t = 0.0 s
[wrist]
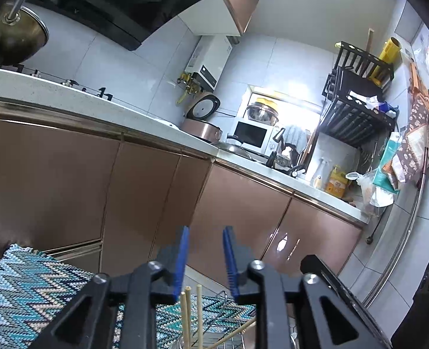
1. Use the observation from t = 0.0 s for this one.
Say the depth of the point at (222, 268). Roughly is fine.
about 92 cm
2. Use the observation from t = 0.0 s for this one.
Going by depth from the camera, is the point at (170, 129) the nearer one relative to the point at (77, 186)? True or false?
false
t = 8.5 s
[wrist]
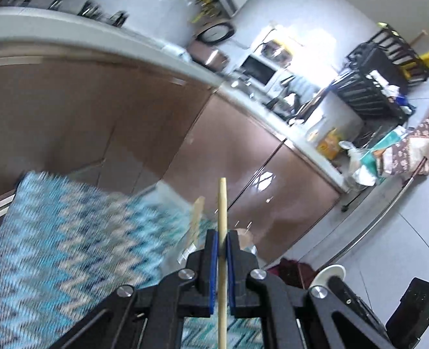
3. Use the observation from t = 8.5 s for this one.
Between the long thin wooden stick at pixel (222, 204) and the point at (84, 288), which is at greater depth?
the point at (84, 288)
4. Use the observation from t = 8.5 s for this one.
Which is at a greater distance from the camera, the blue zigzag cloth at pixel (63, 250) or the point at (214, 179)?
the point at (214, 179)
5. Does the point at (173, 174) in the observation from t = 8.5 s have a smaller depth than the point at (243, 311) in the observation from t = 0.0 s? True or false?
false
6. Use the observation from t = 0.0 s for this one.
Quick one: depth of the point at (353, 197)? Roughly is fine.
about 90 cm
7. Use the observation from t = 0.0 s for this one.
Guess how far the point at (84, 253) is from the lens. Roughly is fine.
about 39 cm
